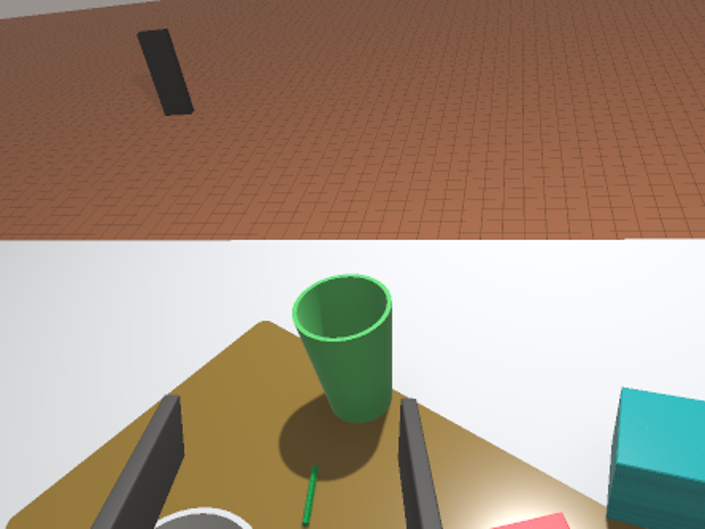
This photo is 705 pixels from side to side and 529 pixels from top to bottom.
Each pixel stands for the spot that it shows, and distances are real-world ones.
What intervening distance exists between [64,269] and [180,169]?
1.809 meters

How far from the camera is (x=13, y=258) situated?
2.284 ft

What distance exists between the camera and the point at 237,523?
278 mm

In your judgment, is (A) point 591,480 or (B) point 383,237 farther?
(B) point 383,237

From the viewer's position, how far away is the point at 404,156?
2.202 meters

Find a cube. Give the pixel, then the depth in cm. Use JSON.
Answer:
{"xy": [670, 464], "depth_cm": 32.0}

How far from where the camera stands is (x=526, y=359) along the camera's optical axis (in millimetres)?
465

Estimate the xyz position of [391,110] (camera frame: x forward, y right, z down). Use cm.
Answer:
(253.1, 15.8, -62.8)

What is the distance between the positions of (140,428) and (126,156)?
2316 millimetres

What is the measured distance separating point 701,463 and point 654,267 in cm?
24.2

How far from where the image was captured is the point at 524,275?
54.1 cm

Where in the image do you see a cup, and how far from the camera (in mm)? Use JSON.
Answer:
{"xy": [354, 358], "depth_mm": 388}

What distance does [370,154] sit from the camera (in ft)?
7.382

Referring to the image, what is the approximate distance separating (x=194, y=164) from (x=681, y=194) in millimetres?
1690

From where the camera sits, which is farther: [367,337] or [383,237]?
[383,237]

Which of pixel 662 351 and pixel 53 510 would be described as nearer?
pixel 53 510

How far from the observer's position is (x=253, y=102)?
2.831 m

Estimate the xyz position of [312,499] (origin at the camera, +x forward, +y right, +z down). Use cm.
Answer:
(39.1, -2.6, 15.0)

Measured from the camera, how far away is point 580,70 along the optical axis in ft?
8.396
